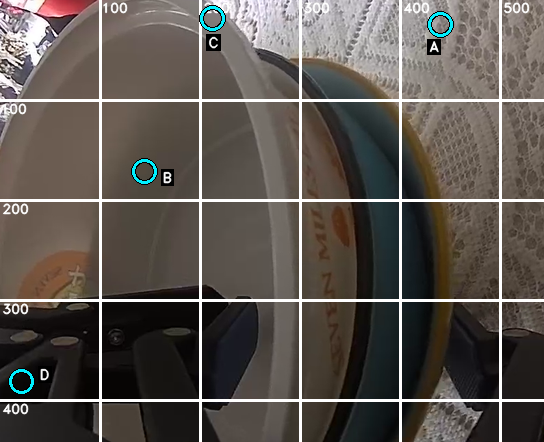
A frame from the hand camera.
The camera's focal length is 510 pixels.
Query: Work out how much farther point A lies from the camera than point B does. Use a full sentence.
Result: The depth gap between point B and the farther point A is 33 millimeters.
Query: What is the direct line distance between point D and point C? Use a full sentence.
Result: The estimated distance from point C to point D is 76 millimeters.
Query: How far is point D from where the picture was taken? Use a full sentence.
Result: Point D sits 78 millimeters from the camera.
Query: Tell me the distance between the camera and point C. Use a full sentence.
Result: The camera's distance to point C comes out to 95 millimeters.
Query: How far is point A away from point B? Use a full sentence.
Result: In the real scene, point A and point B are separated by 134 millimeters, point to point.
